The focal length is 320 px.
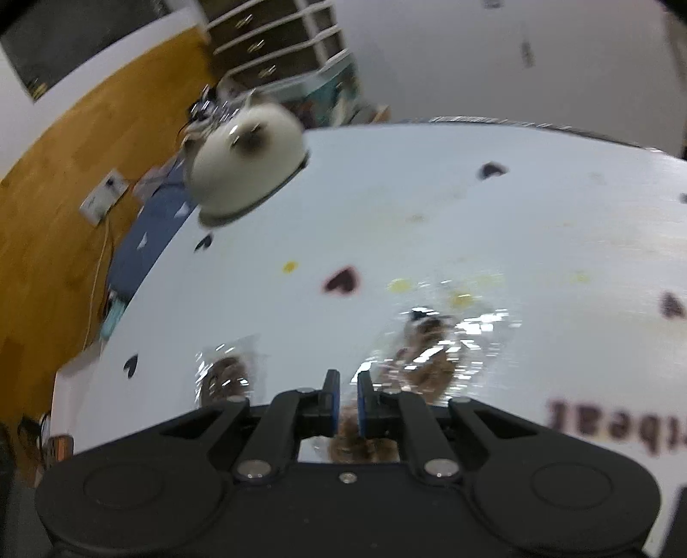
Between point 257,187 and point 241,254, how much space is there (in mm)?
97

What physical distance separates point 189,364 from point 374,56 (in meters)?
1.03

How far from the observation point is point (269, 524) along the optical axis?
4.1 cm

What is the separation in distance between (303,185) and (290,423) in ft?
1.17

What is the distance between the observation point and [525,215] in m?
0.25

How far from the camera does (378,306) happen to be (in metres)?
0.25

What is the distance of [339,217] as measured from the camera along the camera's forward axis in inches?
12.80

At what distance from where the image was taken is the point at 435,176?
0.32 m

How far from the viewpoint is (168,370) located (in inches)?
11.17

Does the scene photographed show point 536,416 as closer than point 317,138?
Yes

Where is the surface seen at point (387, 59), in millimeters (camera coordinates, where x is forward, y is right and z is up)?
(811, 119, 768)

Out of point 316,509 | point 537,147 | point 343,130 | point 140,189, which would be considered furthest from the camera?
point 140,189

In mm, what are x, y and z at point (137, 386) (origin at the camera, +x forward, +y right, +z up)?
(286, -235, -98)

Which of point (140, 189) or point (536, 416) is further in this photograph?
point (140, 189)

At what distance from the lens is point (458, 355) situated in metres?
0.21

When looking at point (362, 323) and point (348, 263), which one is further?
point (348, 263)

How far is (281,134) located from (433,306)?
293 millimetres

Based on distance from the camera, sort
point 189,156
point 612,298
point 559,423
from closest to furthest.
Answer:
point 559,423, point 612,298, point 189,156

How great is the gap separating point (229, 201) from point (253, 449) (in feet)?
1.22

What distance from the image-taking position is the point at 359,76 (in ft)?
2.95

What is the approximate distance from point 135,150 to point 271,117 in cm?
78.6

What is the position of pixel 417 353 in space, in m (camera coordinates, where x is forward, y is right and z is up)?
(0.218, 0.046, -0.039)

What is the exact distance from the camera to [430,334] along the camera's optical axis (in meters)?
0.22
